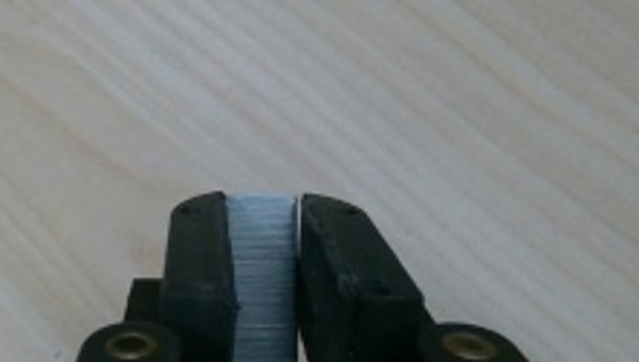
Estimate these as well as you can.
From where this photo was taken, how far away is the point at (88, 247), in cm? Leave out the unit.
16.9
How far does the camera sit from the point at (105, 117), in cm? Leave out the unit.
18.2
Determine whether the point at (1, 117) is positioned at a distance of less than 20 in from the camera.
Yes.
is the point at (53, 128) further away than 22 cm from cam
No.
